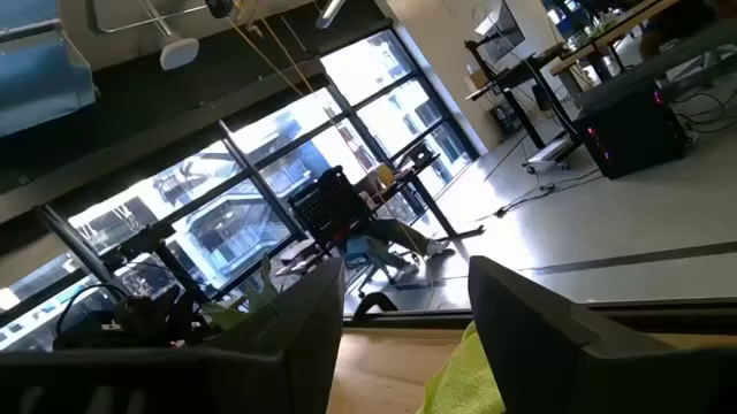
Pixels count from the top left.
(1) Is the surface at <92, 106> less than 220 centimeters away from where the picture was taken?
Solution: No.
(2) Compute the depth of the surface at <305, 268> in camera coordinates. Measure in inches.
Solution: 100.9
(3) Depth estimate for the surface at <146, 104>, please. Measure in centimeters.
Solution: 349.4
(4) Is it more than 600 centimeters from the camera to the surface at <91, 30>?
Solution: No.
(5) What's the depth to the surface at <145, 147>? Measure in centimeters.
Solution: 342.2
